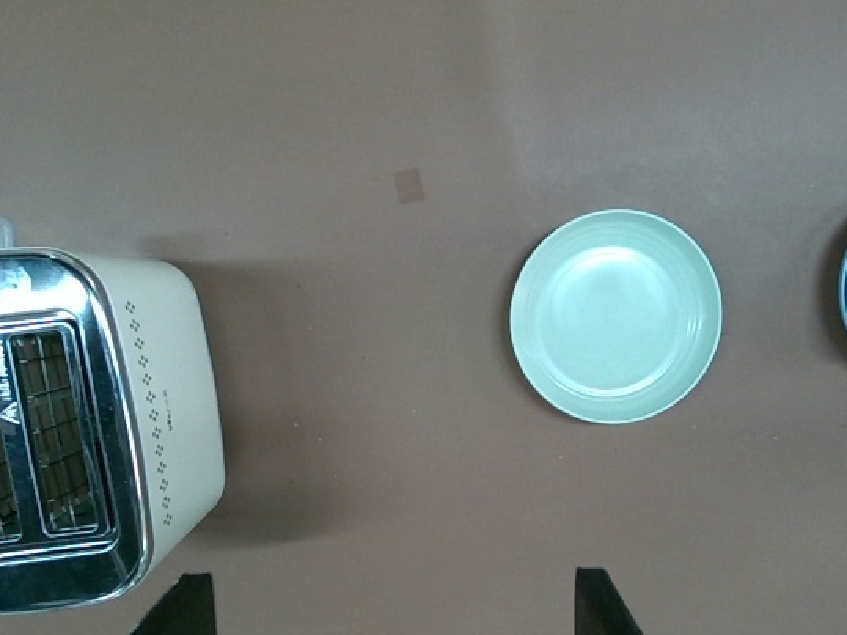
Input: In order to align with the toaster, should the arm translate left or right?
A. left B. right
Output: A
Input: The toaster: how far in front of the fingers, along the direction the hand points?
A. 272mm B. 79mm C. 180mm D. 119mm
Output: A
